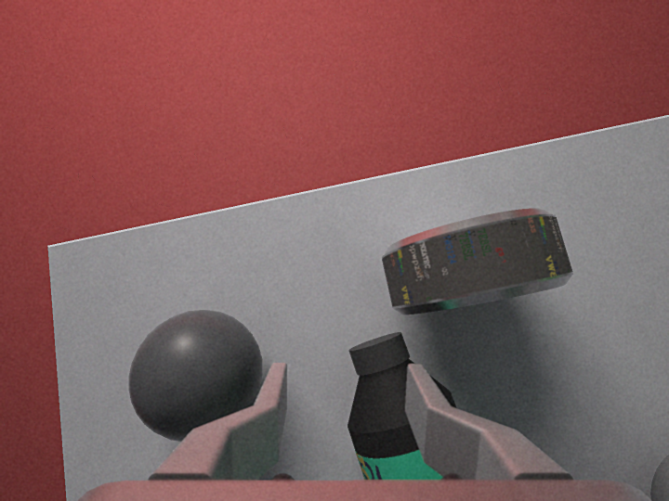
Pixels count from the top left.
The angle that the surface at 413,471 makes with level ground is 6°.
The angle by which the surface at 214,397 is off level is 37°.
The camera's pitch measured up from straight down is 9°.
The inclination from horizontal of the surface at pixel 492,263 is 7°.
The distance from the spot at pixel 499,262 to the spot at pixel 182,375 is 145 millimeters.
